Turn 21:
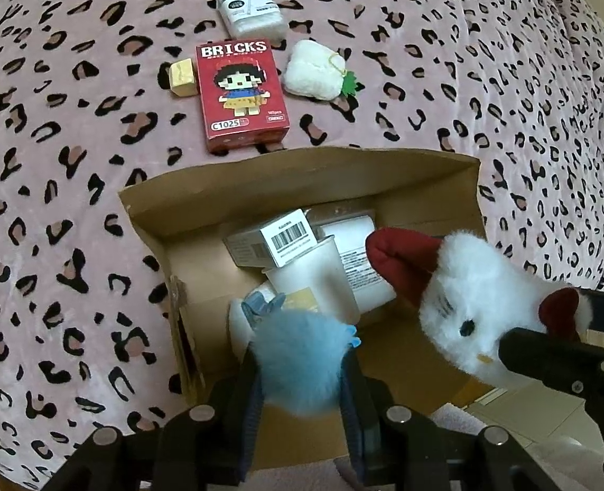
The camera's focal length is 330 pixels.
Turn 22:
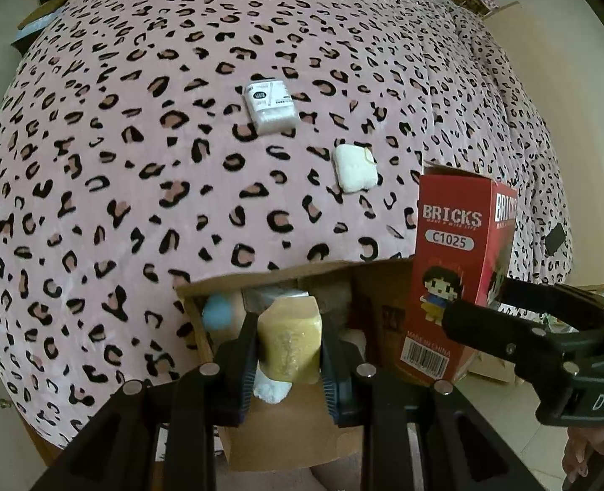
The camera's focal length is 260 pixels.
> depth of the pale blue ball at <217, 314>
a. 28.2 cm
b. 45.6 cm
a
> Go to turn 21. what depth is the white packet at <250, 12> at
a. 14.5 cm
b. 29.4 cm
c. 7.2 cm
b
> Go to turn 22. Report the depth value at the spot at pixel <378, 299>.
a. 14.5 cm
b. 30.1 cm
b
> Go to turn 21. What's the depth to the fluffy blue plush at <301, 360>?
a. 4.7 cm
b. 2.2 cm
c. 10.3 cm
c
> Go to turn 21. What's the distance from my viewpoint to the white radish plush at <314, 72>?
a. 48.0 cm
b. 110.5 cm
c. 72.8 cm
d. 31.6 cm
d
